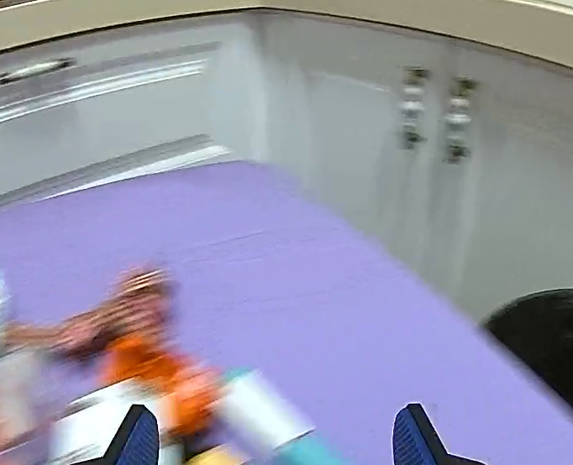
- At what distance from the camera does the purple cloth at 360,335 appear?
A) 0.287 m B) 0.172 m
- A
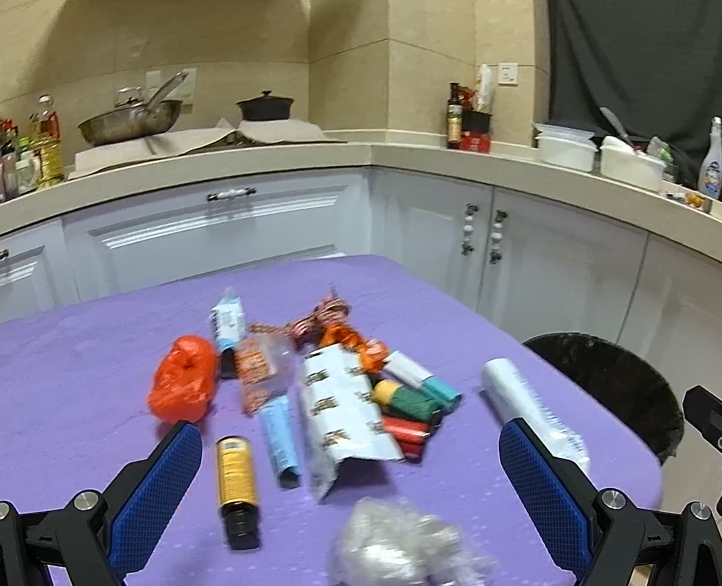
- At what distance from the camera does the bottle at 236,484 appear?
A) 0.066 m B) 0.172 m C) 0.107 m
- B
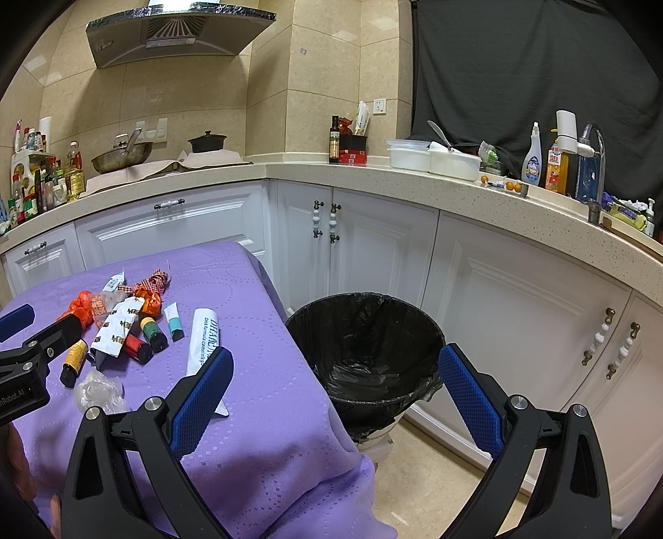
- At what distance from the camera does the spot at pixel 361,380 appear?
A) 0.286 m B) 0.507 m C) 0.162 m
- B
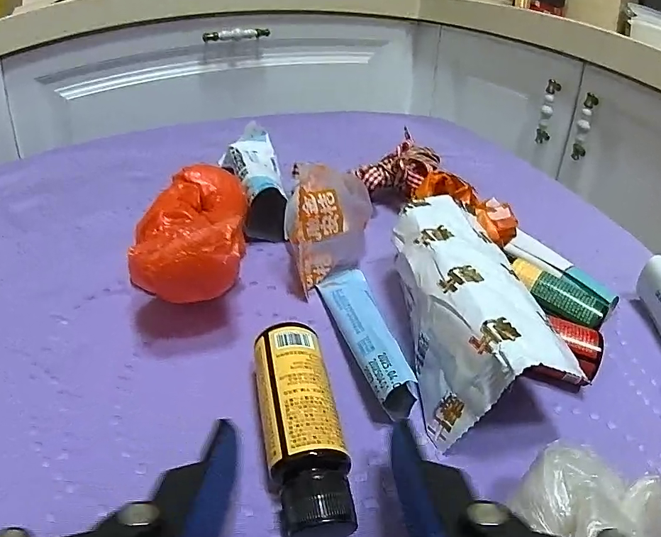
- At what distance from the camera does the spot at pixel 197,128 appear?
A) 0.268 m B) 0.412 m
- B
